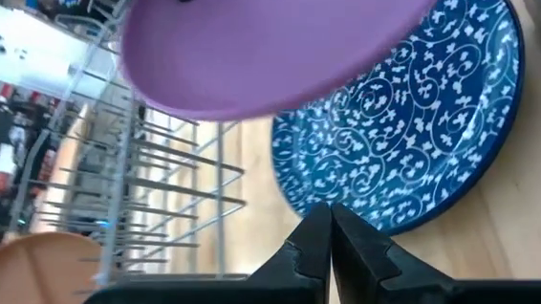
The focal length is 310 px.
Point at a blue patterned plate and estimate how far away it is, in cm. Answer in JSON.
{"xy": [385, 149], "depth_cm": 23.5}
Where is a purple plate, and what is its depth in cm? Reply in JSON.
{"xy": [245, 52], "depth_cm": 18.1}
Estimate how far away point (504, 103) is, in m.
0.17
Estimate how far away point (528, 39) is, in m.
0.20
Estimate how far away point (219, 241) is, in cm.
37.8
